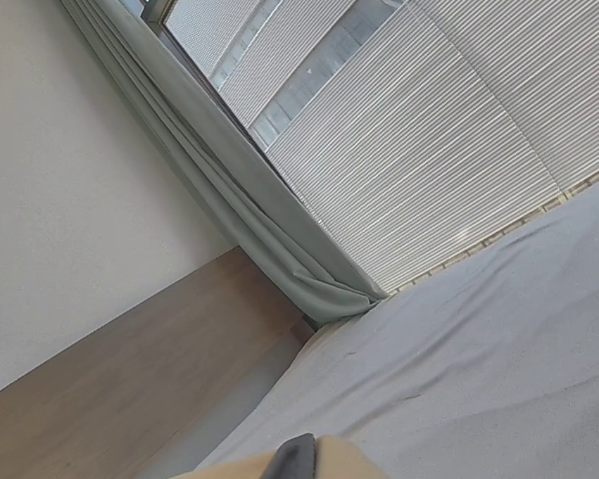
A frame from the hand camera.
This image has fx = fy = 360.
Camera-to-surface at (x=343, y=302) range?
~1280 mm.
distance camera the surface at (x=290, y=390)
~994 mm.
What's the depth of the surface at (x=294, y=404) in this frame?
~873 mm.
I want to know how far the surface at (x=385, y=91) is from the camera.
~1116 mm.
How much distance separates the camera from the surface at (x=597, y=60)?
~761 mm.
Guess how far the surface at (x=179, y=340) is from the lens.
~1125 mm.
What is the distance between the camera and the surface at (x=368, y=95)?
~1147 mm.
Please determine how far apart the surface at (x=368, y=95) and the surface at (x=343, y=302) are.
~714 mm.
